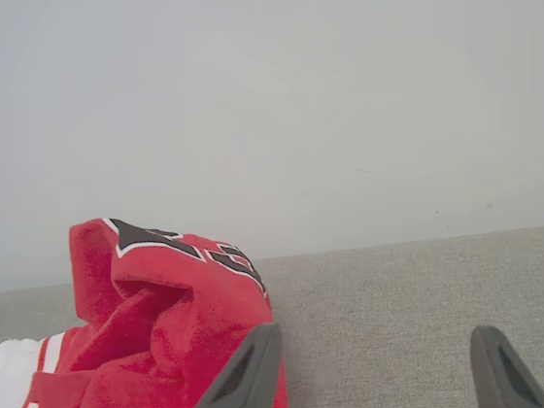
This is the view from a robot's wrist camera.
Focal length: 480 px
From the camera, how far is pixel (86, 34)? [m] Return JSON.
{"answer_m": 0.558}

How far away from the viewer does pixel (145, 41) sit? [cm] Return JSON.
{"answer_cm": 54.7}

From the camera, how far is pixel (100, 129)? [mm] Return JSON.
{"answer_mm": 598}

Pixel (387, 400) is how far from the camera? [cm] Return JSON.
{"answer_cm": 23.7}

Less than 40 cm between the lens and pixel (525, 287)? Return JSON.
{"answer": true}

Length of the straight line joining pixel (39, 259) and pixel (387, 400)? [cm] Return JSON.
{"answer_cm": 57.6}

